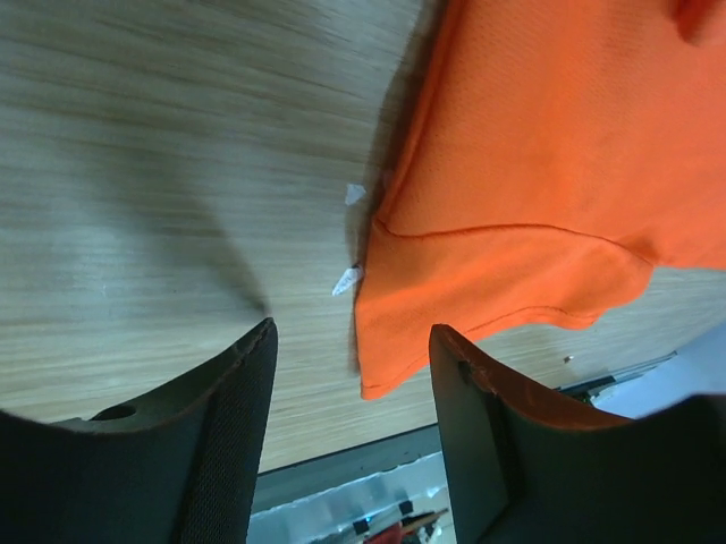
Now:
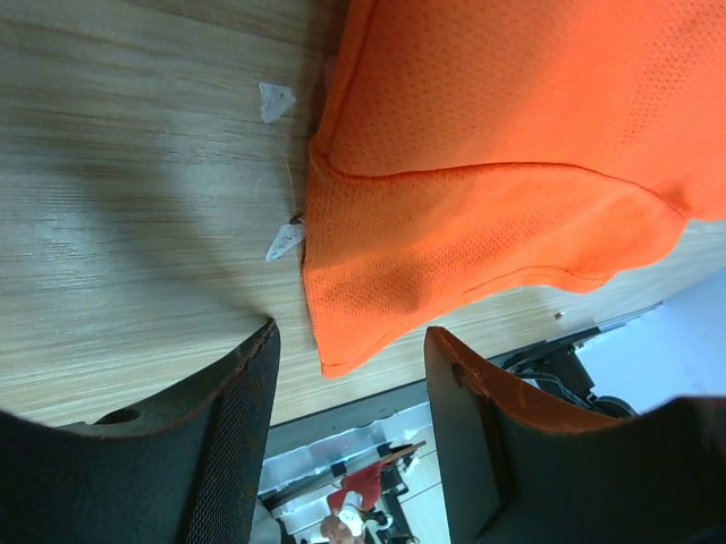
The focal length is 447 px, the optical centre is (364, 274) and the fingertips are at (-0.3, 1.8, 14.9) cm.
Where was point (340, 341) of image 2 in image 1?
[379, 364]
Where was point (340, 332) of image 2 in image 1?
[379, 356]
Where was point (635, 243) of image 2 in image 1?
[613, 285]
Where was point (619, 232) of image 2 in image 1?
[597, 277]
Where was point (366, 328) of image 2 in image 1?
[400, 352]
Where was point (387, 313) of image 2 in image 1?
[416, 339]
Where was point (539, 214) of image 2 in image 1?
[528, 263]
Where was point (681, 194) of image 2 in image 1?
[649, 245]
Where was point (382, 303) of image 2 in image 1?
[412, 331]
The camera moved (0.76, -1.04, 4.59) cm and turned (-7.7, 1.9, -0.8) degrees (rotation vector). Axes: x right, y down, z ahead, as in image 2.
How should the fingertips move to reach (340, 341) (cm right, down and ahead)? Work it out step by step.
Same point in image 1: (379, 364)
Lens distortion: small
Corrected for the turn = (379, 364) rotated by (7.7, -1.9, 0.8) degrees = (363, 303)
Parallax in y = 303 − 341 = -38 px
Pixels from centre = 303 − 274 = 29 px
Depth = (focal length × move down − pixels from centre × move ahead) / parallax = (447 × (-1.04) − 29 × 4.59) / (-38) = (-464.88 − 133.11) / (-38) = -597.99 / (-38) = 15.7 cm
Right of the camera = (x − centre x) × depth / focal length = (340 − 364) × 15.7 / 447 = -0.8 cm
Down from the camera = (y − centre y) × depth / focal length = (341 − 274) × 15.7 / 447 = 2.4 cm
Offset = (right, down, depth) − fingertips = (-0.8, 2.4, 15.7) − (-0.3, 1.8, 14.9) = (-0.5, 0.6, 0.8) cm
If I closed now, would that point be between the fingertips? yes
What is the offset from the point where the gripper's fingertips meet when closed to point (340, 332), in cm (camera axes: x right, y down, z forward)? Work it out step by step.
Same point in image 1: (379, 356)
Lens distortion: small
Corrected for the turn = (379, 356) rotated by (7.7, -1.9, 0.8) degrees = (363, 295)
Parallax in y = 295 − 332 = -37 px
Pixels from centre = 295 − 274 = 21 px
Depth = (focal length × move down − pixels from centre × move ahead) / parallax = (447 × (-1.04) − 21 × 4.59) / (-37) = (-464.88 − 96.39) / (-37) = -561.27 / (-37) = 15.2 cm
Right of the camera = (x − centre x) × depth / focal length = (340 − 364) × 15.2 / 447 = -0.8 cm
Down from the camera = (y − centre y) × depth / focal length = (332 − 274) × 15.2 / 447 = 2.0 cm
Offset = (right, down, depth) − fingertips = (-0.8, 2.0, 15.2) − (-0.3, 1.8, 14.9) = (-0.5, 0.2, 0.3) cm
If I closed now, would that point be between the fingertips? yes
